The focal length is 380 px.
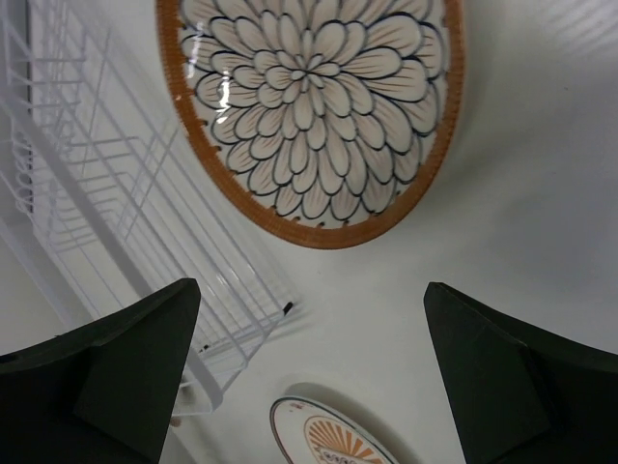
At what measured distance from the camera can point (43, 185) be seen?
0.657 metres

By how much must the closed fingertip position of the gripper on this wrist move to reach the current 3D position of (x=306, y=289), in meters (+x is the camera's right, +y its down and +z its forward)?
(-0.005, 0.023, 0.176)

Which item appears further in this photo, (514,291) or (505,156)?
(514,291)

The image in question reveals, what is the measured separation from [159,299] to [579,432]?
110 mm

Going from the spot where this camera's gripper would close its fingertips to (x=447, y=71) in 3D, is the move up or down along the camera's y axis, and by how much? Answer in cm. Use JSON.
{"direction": "up", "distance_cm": 9.0}

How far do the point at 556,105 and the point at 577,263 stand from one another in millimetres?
75

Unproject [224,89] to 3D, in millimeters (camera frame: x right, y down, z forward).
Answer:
(-63, -102, 261)

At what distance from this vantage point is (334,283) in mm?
298

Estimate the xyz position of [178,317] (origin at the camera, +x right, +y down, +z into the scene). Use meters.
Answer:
(-0.047, 0.027, 0.128)

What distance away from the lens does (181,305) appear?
5.16 inches

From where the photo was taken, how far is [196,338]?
53.2 centimetres

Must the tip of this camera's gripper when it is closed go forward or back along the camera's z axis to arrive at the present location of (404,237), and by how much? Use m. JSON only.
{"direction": "forward", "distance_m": 0.088}

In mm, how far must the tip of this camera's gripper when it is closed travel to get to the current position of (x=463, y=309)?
59

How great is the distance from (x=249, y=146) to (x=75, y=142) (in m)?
0.350

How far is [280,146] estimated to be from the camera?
0.261 m

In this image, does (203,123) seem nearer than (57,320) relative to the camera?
Yes

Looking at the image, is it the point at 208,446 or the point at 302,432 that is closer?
the point at 302,432

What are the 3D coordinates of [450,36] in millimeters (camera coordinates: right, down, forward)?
(53, -79, 149)

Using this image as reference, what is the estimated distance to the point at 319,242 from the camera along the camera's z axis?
9.38 inches

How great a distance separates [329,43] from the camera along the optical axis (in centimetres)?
20.7

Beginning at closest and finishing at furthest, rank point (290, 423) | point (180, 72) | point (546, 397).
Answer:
point (546, 397)
point (180, 72)
point (290, 423)

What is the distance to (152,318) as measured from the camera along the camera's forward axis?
10.8 centimetres

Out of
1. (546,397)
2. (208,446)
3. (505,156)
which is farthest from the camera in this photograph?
(208,446)

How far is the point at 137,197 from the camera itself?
17.76 inches

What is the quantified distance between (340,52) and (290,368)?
12.38 inches

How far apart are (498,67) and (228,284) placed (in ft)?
1.018

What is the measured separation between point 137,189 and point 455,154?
0.371 metres
